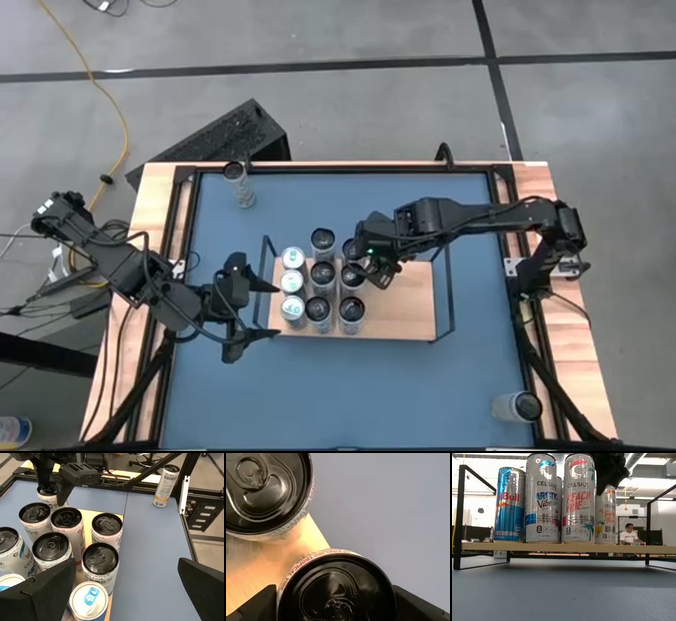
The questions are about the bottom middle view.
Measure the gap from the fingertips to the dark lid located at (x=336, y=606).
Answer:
~0.013 meters
